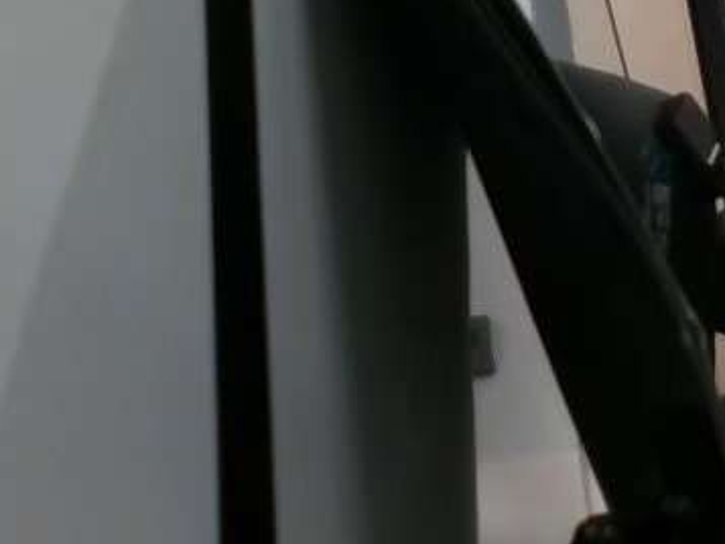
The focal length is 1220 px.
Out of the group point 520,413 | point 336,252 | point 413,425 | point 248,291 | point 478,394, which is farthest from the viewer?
point 520,413

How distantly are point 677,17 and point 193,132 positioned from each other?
66.65 inches

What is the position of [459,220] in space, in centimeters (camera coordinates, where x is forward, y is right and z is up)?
(29.0, 2.3, 1.2)

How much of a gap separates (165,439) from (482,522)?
0.148m

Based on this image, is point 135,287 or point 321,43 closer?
point 135,287

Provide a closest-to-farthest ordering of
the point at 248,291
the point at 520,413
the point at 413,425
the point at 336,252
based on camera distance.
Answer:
1. the point at 248,291
2. the point at 336,252
3. the point at 413,425
4. the point at 520,413

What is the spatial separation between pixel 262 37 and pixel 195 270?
45 mm

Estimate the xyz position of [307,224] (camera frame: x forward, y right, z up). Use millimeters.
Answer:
(182, -8, 7)

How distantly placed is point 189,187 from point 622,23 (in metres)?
1.684

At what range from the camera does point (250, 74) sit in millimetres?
167

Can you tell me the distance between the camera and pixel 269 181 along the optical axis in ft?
0.554

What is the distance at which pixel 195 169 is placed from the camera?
0.483 feet

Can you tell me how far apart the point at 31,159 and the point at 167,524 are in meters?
0.042

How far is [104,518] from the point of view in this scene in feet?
0.399

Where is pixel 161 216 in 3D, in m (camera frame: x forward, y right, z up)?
(0.140, -0.023, 0.006)

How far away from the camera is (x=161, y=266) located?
138 mm

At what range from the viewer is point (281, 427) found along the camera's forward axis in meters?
0.161

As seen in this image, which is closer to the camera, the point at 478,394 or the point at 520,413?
the point at 478,394

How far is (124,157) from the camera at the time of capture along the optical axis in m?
0.134

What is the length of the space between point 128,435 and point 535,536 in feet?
0.706

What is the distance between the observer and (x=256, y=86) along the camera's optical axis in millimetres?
169

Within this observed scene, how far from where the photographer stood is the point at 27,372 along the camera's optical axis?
0.112 meters
